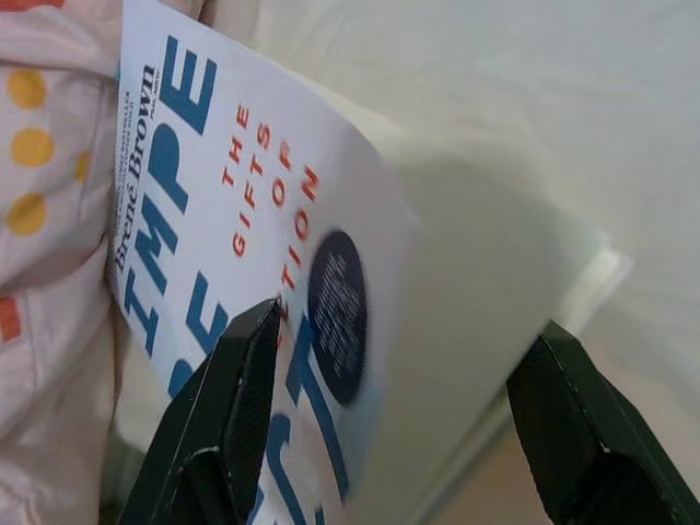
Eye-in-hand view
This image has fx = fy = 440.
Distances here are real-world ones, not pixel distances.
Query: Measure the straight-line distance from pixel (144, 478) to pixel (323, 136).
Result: 7.7 cm
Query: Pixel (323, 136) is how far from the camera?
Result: 10.5 cm
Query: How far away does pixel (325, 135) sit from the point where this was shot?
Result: 10.4 cm
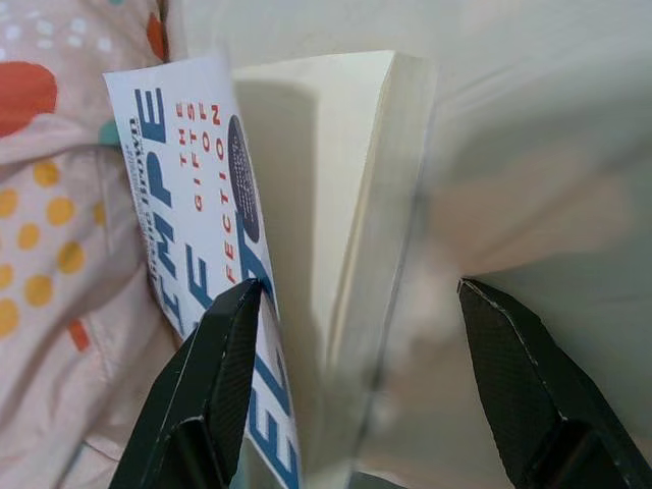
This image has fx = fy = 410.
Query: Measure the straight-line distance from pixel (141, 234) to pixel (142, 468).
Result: 22.8 cm
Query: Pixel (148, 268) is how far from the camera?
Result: 26.1 cm
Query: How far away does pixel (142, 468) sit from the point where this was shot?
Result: 6.0 cm
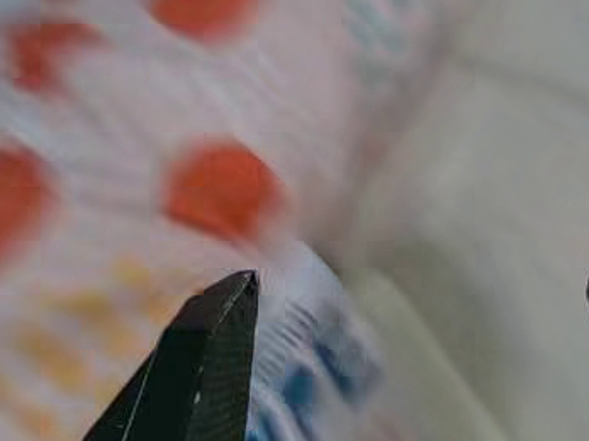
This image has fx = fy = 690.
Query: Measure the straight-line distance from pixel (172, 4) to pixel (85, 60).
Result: 5.7 cm
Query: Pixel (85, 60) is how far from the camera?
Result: 38.3 cm
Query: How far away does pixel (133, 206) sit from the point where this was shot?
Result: 33.1 cm
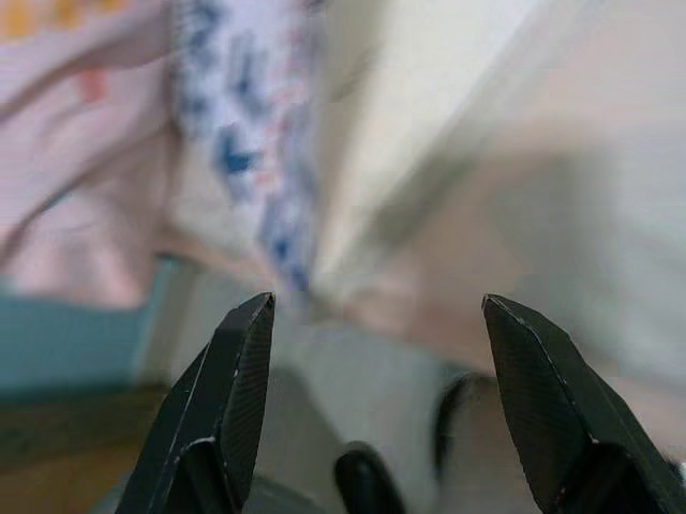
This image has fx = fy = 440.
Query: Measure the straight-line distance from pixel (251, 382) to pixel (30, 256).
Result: 16.9 cm
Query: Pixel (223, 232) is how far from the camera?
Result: 20.9 cm
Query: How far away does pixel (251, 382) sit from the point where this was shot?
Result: 8.6 cm
